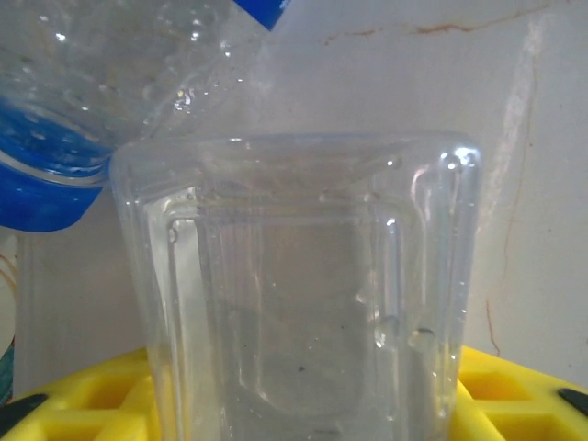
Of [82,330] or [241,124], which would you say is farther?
[82,330]

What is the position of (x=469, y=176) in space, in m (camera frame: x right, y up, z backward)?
(0.047, 0.012, -0.097)

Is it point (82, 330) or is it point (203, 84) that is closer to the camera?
point (203, 84)

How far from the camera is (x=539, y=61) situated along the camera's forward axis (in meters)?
0.091

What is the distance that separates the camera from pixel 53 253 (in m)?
0.118

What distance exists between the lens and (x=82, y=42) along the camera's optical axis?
0.336 feet

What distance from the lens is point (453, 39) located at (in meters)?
0.092

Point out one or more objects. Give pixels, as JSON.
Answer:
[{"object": "clear bottle", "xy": [303, 294]}]

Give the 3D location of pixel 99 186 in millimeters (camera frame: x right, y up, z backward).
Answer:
(-51, 9, -93)

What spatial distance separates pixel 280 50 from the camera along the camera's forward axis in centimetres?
9.7

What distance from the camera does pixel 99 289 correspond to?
119 millimetres

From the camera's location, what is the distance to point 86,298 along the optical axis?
120 millimetres

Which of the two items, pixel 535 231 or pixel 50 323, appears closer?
pixel 535 231

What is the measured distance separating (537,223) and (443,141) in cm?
3.6

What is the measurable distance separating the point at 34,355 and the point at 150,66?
10.8cm

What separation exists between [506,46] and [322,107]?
4.9cm

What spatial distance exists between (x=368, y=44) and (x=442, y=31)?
1.9cm

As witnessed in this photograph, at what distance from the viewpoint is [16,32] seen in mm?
103
